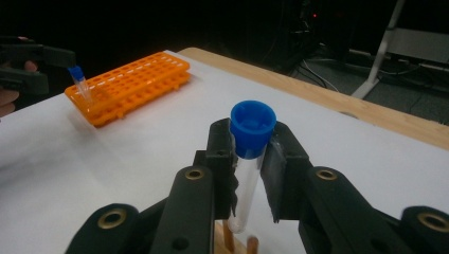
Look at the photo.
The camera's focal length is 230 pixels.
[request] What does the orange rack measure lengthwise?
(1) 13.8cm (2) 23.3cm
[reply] 2
